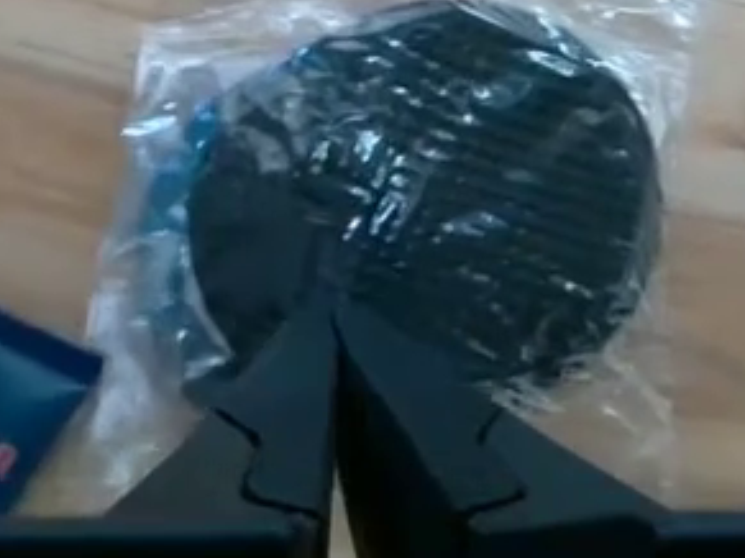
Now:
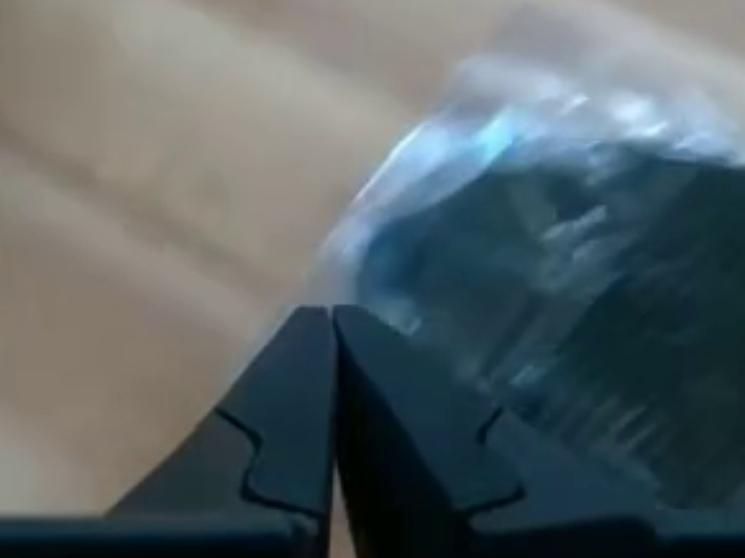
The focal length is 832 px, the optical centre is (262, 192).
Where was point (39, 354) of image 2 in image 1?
out of view
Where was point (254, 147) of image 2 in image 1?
out of view
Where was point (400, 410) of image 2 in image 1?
on the gripper
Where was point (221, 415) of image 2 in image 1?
on the gripper
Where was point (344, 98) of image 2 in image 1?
out of view
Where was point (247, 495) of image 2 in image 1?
on the gripper
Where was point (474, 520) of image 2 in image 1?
on the gripper
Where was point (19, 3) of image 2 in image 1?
out of view
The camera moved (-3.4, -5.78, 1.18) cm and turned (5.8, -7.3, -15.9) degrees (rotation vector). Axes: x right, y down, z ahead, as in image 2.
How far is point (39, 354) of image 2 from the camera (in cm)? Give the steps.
Same point in image 1: out of view, so can't triangulate
Depth ≈ 15.9 cm
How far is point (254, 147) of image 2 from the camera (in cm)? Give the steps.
Same point in image 1: out of view, so can't triangulate
Depth ≈ 16.9 cm
